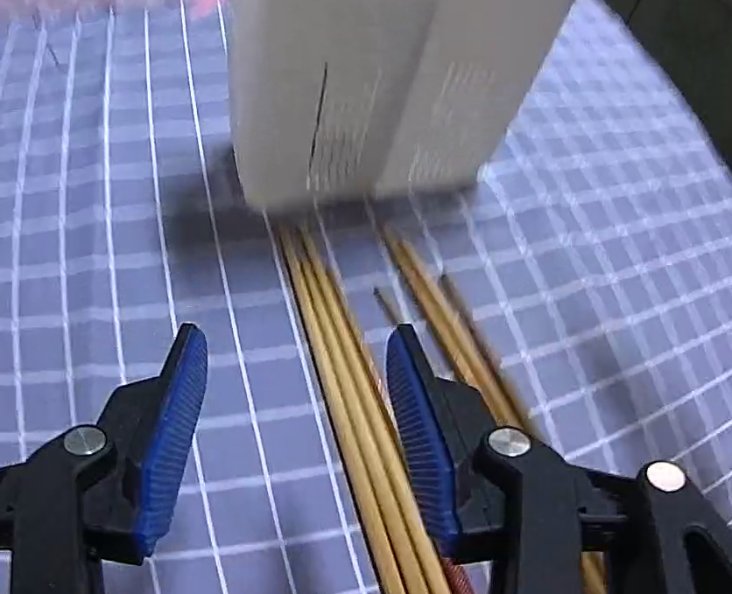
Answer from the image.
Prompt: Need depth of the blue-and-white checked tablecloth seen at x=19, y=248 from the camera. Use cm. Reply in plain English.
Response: 23.0 centimetres from the camera.

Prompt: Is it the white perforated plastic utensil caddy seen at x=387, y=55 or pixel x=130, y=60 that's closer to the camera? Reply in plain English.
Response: That would be the white perforated plastic utensil caddy seen at x=387, y=55.

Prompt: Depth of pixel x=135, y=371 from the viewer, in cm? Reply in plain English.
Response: Looks like 21.9 centimetres.

